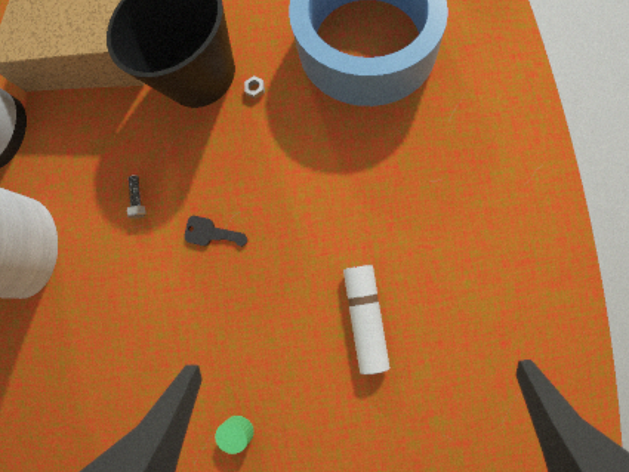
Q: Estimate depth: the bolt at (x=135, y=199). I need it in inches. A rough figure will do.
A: That's 12 in.
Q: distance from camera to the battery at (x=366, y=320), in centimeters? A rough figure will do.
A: 28 cm.
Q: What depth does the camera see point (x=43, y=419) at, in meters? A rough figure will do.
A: 0.31 m.
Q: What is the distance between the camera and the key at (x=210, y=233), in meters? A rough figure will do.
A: About 0.31 m.
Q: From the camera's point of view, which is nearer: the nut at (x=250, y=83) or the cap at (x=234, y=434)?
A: That would be the cap.
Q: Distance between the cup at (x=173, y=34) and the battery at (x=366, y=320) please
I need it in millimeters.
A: I'd say 234 mm.
